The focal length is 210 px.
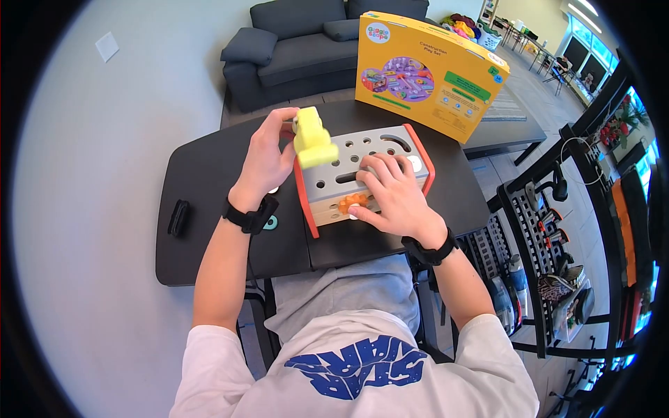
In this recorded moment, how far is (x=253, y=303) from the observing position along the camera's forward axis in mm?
583

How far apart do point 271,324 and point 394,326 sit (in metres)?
0.299

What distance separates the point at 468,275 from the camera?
0.305 metres

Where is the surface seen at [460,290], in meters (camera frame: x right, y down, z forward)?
(0.209, 0.135, 0.307)

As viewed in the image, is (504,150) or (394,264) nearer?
(394,264)

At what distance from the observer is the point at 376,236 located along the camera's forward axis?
50.8cm

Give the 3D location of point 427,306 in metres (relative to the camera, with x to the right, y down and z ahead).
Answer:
(0.274, 0.291, 0.574)

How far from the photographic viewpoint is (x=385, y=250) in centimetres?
50.4

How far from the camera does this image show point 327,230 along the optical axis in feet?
1.569

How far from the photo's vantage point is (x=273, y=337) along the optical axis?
555 mm

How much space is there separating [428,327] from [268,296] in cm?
51.2

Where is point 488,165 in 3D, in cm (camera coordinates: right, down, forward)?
(117.6, -37.2, 135.0)

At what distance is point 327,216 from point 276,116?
207 mm

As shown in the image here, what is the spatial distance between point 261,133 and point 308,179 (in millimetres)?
117

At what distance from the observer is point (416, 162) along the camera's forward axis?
35.9 cm

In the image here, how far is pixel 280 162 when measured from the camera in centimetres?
28.5

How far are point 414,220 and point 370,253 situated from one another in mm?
207

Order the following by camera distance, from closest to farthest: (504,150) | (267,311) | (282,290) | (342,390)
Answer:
(342,390) → (282,290) → (267,311) → (504,150)

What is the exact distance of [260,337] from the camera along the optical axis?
1.820ft

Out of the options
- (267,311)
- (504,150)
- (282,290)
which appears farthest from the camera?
(504,150)

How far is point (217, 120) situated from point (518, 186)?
1.972 meters

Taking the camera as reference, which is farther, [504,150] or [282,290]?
[504,150]

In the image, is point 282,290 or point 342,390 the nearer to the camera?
point 342,390
